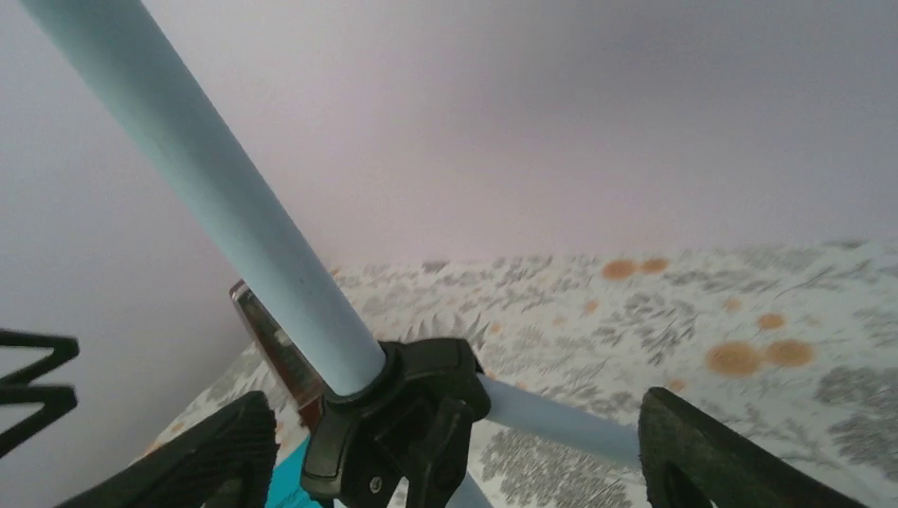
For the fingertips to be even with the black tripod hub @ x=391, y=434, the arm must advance 2.2 cm.
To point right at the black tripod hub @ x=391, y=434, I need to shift 1.9 cm to the left and 2.8 cm down.
